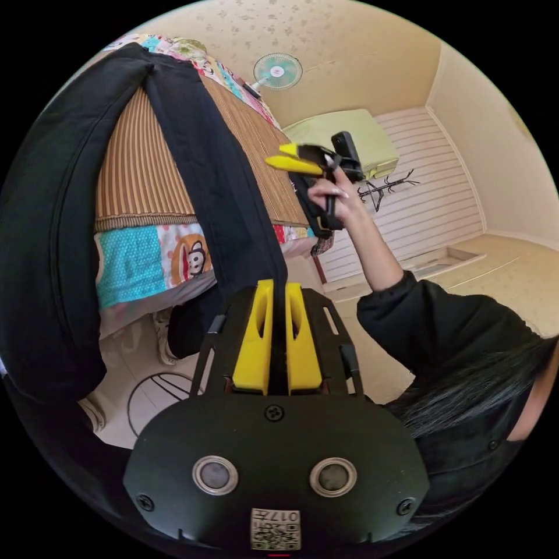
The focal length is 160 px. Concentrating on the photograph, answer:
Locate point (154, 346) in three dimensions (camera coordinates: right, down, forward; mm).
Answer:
(-667, 312, 654)

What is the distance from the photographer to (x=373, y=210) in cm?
193.7

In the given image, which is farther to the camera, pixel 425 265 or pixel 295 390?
pixel 425 265

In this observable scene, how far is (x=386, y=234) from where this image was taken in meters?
1.991

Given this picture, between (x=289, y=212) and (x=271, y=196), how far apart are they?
99 millimetres

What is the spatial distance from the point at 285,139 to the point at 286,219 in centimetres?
93.5

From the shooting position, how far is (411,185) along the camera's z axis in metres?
1.585

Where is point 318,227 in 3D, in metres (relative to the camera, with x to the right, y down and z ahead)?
(0.155, -0.254, 0.686)

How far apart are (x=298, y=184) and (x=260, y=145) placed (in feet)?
0.787

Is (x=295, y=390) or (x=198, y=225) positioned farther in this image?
(x=198, y=225)

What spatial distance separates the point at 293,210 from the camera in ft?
1.828

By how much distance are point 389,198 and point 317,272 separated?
163.2 centimetres

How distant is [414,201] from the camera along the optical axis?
5.392 feet

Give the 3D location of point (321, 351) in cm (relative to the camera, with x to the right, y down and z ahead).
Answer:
(1.8, 3.1, 7.3)

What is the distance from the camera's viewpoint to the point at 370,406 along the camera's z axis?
46 mm

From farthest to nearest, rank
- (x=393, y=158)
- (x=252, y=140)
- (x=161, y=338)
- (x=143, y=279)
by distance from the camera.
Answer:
(x=393, y=158) → (x=161, y=338) → (x=252, y=140) → (x=143, y=279)

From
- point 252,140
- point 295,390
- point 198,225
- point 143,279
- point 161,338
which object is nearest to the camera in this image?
point 295,390

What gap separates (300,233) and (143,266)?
1.576 ft

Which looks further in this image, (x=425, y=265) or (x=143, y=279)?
(x=425, y=265)

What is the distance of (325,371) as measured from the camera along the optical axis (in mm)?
65

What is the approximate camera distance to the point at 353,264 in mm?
2447

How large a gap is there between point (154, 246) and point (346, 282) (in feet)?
8.725

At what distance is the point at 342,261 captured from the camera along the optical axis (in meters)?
2.516
